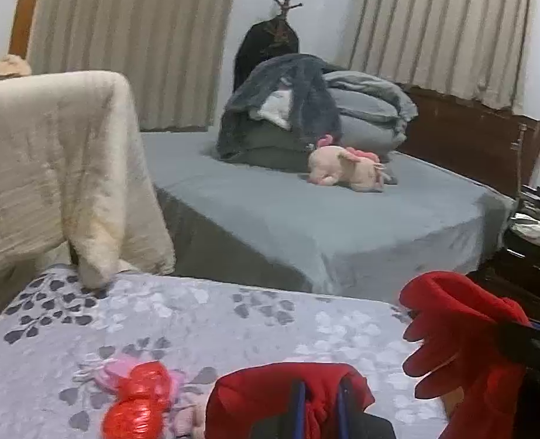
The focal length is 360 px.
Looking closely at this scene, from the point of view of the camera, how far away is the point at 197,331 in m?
0.414

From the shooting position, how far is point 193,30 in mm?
2383

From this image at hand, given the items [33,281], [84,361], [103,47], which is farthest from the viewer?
[103,47]

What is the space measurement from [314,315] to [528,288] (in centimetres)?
192.6

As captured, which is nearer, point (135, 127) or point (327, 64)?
point (135, 127)

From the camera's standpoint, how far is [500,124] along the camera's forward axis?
2.018 meters

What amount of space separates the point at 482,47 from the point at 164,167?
2.220 meters

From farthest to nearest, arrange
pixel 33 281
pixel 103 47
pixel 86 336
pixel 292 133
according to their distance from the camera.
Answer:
pixel 103 47, pixel 292 133, pixel 33 281, pixel 86 336

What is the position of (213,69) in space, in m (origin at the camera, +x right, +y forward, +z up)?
(-0.467, 2.636, 1.194)

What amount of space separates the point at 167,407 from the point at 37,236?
14.30 inches

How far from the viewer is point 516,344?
129mm

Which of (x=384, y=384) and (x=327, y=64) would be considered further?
(x=327, y=64)

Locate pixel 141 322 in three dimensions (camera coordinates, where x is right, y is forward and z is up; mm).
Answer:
(-163, 415, -120)

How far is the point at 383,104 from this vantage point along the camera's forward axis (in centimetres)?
144.6

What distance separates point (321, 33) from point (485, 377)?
3.483 metres

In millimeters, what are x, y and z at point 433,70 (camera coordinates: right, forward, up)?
(1143, 2322, 1172)

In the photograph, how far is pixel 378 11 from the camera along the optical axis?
2556 mm

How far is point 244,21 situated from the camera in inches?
104.79

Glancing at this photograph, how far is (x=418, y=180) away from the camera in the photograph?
67.24 inches

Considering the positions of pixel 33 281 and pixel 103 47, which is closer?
pixel 33 281

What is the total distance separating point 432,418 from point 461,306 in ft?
0.753

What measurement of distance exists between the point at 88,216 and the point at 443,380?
1.565ft

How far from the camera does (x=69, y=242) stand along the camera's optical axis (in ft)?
1.716
